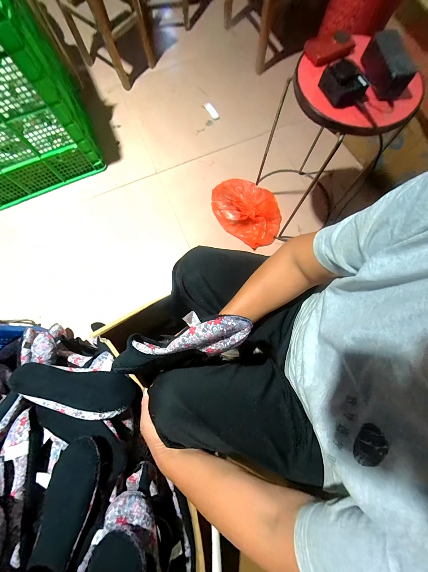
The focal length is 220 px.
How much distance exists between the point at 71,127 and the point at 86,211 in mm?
345

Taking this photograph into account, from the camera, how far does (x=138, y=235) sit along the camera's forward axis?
1.132 metres

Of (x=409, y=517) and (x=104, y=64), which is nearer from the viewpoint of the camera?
(x=409, y=517)

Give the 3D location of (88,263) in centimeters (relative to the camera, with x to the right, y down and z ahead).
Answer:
(-65.0, -11.9, 111.5)

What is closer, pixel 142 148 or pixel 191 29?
pixel 142 148

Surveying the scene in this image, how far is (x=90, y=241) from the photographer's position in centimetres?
111.0

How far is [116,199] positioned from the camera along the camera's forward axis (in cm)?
106.8

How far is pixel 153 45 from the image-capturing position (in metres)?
1.247

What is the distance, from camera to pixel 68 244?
1.080 metres

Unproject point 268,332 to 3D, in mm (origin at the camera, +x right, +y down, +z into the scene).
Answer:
(116, 100, 461)

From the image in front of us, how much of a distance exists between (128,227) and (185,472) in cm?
105.6

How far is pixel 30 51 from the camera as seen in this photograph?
0.652 meters

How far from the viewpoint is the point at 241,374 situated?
427mm

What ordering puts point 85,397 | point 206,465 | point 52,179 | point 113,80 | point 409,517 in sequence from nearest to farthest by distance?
point 409,517 < point 206,465 < point 85,397 < point 52,179 < point 113,80

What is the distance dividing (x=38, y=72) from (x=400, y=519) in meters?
1.234

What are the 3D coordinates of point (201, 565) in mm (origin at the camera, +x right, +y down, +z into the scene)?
(-26, 592, 457)

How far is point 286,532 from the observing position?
27.0 cm

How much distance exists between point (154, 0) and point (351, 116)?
2.123 m

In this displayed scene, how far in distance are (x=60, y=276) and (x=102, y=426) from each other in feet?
2.881

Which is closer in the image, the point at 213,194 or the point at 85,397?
the point at 85,397

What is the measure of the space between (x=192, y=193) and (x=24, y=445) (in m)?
1.007

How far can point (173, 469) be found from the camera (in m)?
0.368

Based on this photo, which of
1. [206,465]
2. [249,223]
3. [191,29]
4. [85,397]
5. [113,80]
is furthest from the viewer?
[191,29]
